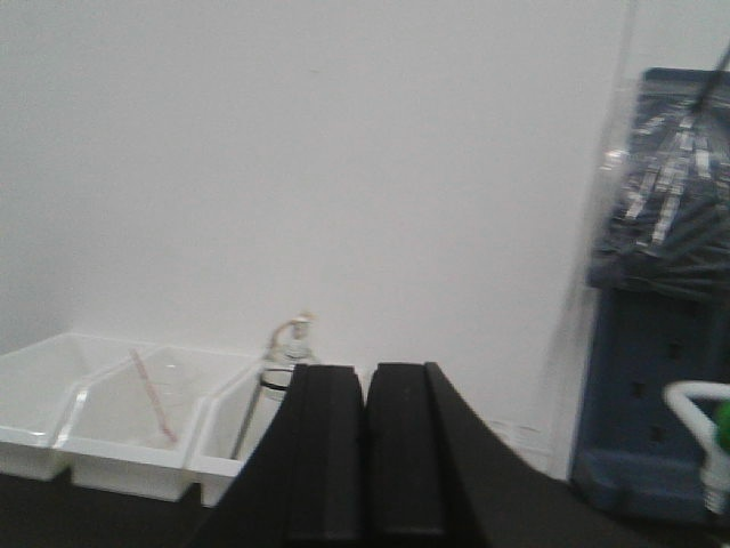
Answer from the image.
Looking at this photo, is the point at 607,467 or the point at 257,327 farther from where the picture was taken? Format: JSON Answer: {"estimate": "point at 257,327"}
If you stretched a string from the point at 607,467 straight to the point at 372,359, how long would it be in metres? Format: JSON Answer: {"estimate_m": 0.329}
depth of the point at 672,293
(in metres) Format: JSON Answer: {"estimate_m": 0.685}
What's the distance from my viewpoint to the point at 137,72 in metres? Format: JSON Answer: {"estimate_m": 0.834}
